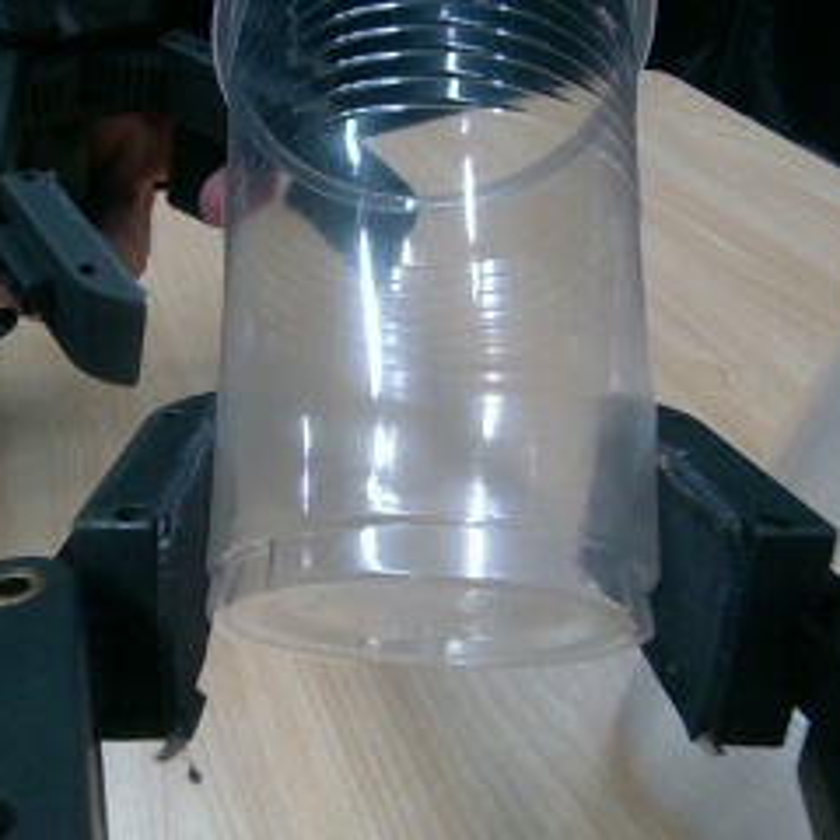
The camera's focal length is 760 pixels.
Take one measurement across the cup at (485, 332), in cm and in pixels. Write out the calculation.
Physical size: about 4.7 cm
Edges: (225, 332), (645, 332)
Apparent size = 645 - 225 = 420 px
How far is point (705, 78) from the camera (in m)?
1.398
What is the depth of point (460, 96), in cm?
7.7
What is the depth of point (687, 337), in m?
0.383
